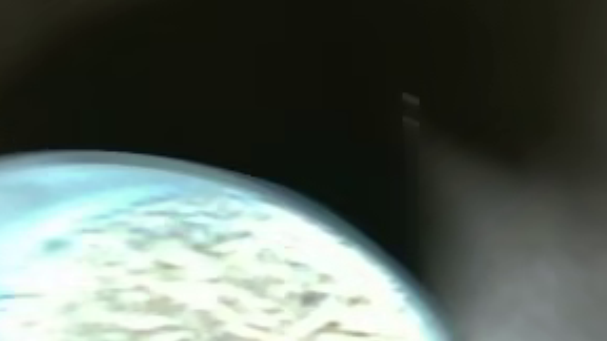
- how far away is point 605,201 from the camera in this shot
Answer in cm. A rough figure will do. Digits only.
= 13
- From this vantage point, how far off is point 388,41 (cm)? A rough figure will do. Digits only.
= 13
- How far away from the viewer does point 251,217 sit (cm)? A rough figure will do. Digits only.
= 14
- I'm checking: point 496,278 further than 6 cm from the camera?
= yep
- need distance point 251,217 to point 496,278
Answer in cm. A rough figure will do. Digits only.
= 5
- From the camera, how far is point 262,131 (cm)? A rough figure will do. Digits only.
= 14
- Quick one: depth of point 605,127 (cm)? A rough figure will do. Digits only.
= 13
